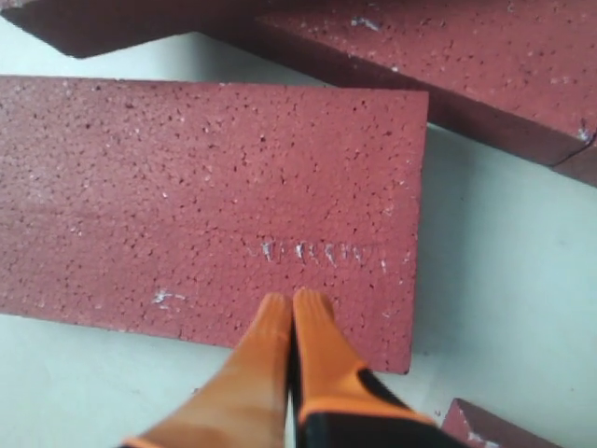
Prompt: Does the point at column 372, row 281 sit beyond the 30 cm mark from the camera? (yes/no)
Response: No.

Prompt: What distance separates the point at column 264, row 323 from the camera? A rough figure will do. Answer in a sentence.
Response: The distance from the camera to the point at column 264, row 323 comes out to 10 cm.

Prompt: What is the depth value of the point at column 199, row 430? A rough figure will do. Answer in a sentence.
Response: Looking through the camera, the point at column 199, row 430 is about 6 cm away.

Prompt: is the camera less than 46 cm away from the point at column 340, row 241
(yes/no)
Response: Yes.

